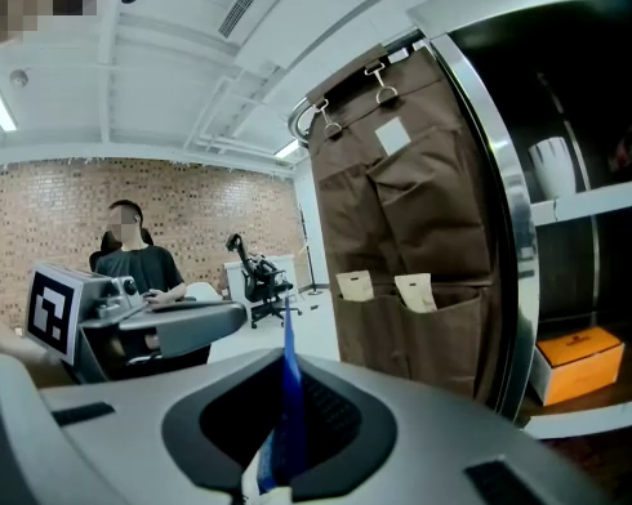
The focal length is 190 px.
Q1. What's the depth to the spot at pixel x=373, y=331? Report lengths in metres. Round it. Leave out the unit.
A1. 0.3

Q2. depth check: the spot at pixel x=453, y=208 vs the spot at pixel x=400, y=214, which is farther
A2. spot at pixel x=400, y=214

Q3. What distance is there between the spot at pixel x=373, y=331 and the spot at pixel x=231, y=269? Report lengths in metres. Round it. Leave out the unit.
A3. 2.7

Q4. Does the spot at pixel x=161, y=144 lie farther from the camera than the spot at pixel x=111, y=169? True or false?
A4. true

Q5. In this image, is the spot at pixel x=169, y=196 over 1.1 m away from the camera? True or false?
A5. true

